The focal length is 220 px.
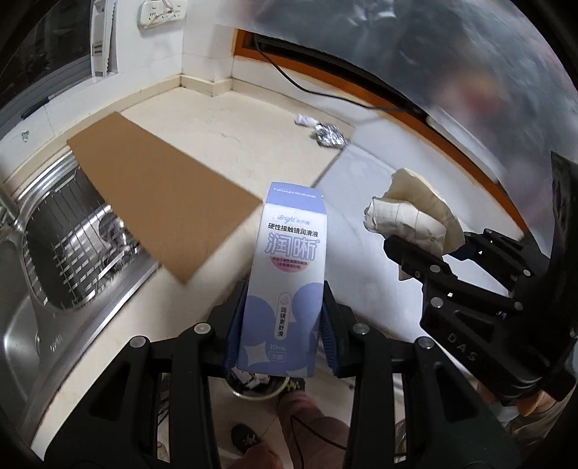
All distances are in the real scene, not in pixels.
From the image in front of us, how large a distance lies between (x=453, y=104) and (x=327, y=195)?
35.7cm

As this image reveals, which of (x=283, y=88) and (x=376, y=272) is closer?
(x=376, y=272)

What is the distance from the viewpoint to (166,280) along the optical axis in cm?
24.0

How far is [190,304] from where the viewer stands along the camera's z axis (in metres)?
0.233

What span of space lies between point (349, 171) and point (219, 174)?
267mm

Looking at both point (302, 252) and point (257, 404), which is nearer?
point (302, 252)

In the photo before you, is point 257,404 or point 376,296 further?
point 257,404

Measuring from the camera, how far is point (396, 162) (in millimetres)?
512

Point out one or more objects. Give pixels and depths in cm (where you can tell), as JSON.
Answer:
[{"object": "small white wrapper", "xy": [305, 119], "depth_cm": 49.8}, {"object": "brown cardboard sheet", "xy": [162, 194], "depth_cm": 30.3}, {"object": "black cable", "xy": [289, 79]}, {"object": "steel sink", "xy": [65, 252]}]

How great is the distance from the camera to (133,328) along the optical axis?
196mm

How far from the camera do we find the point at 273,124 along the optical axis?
1.614 ft

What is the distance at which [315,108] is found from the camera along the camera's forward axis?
1.705ft

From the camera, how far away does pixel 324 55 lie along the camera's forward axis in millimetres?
408

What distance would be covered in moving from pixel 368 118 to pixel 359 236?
30.8cm

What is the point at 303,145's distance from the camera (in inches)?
18.19

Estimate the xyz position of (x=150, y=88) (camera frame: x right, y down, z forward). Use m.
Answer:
(-0.448, -0.456, 0.502)

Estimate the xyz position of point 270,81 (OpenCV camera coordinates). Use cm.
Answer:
(-5.4, -41.4, 51.8)

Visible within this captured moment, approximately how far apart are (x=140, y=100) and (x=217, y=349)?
2.471ft
